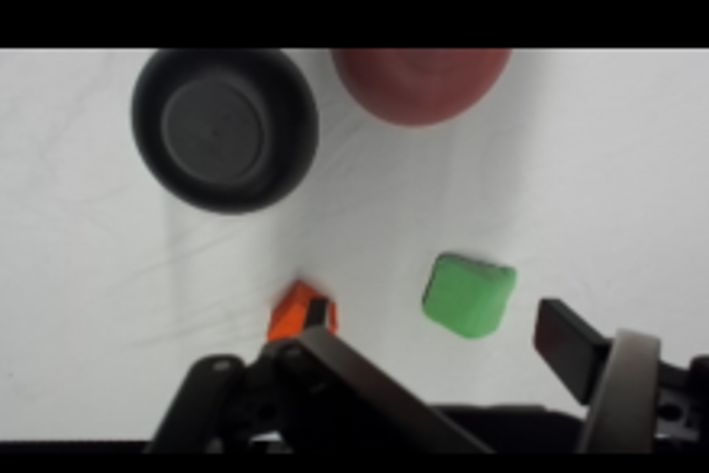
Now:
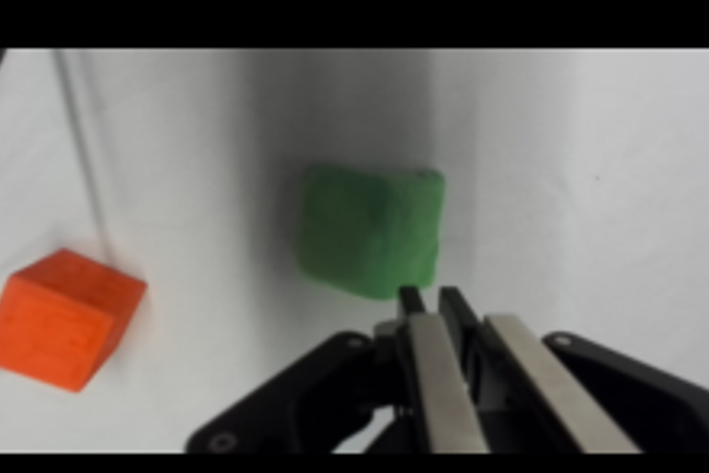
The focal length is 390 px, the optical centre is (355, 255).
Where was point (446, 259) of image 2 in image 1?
[502, 315]
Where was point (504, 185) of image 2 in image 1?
[546, 279]
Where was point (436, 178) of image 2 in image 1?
[512, 271]
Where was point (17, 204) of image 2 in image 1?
[285, 255]
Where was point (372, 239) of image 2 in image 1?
[471, 308]
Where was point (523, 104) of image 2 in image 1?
[567, 238]
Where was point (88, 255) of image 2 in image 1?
[311, 286]
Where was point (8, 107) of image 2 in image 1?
[295, 209]
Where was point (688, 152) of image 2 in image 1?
[662, 276]
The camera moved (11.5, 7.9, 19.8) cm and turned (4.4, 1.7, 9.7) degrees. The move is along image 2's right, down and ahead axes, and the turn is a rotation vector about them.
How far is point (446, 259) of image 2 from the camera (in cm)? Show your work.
In image 1: (502, 315)
Lens distortion: small
Without the rotation = (502, 315) rotated by (-4.4, -1.7, -9.7) degrees = (501, 320)
Shift in y = 320 - 259 = 61 px
Pixels from centre = 320 - 255 = 65 px
Depth = (focal length * move down - pixels from centre * move ahead) / shift = (390 * 7.9 - 65 * 19.8) / 61 = (3081 - 1287) / 61 = 1794 / 61 = 29.4 cm
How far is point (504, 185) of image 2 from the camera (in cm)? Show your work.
In image 1: (546, 279)
Lens distortion: small
Without the rotation = (546, 279) rotated by (-4.4, -1.7, -9.7) degrees = (537, 277)
Shift in y = 277 - 185 = 92 px
Pixels from centre = 277 - 255 = 22 px
Depth = (focal length * move down - pixels from centre * move ahead) / shift = (390 * 7.9 - 22 * 19.8) / 92 = (3081 - 435.6) / 92 = 2645.4 / 92 = 28.8 cm
